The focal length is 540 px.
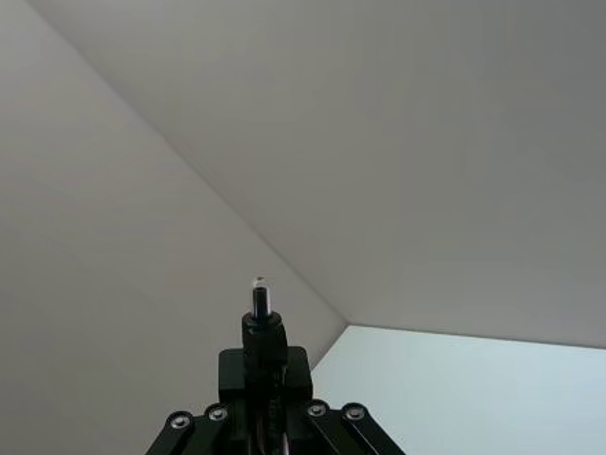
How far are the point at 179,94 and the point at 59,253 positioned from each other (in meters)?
0.274

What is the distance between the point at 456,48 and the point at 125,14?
1.214ft

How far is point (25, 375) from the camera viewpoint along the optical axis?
26.41 inches

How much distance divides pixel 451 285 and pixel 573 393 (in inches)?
5.80

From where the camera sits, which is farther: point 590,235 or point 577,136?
point 590,235

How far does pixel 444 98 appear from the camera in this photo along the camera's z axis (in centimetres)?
37.9

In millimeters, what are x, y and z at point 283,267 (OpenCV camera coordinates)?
(-31, 61, 837)

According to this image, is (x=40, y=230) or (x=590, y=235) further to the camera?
(x=40, y=230)

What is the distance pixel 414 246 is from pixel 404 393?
200mm

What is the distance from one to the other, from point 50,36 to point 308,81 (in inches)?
17.71

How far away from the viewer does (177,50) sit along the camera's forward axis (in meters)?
0.543

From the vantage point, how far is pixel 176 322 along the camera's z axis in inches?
30.06

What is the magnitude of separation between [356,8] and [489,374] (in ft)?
1.262

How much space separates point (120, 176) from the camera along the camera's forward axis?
28.94 inches

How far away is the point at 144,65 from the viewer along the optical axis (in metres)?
0.614

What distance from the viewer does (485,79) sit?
346 millimetres

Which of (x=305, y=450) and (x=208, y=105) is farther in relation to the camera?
(x=208, y=105)

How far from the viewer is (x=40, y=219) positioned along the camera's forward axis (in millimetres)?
686

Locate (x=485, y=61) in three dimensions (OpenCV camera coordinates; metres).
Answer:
(0.110, -0.101, 0.335)

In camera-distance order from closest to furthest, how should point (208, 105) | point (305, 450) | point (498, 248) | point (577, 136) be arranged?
point (305, 450) → point (577, 136) → point (498, 248) → point (208, 105)

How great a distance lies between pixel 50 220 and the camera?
691 mm

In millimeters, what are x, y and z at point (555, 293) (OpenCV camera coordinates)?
(209, 54, 474)

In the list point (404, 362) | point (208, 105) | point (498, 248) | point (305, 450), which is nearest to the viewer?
point (305, 450)
